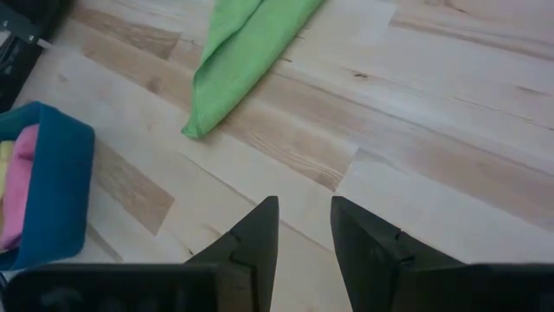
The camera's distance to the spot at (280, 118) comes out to 27.2 cm.
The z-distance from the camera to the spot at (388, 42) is 24.7 cm.
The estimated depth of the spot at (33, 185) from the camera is 29.8 cm.
